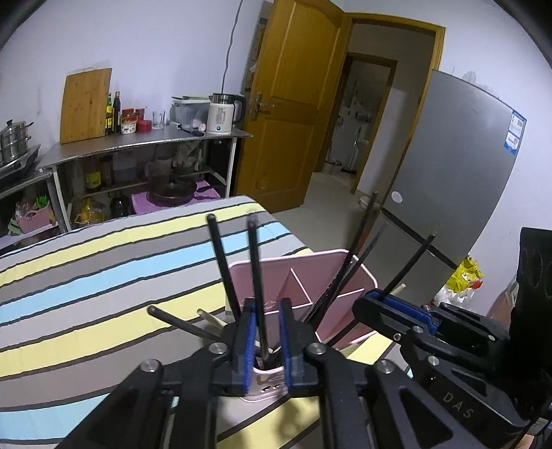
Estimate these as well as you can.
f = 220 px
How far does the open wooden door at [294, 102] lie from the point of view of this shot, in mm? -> Approx. 1437 mm.
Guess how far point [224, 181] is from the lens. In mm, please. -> Approx. 1407 mm.
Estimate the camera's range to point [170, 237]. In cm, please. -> Approx. 40.5 cm.
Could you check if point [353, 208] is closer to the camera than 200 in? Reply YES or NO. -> YES.
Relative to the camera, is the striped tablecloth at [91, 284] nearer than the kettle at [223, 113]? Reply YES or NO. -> YES.
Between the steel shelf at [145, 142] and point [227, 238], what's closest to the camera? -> Point [227, 238].
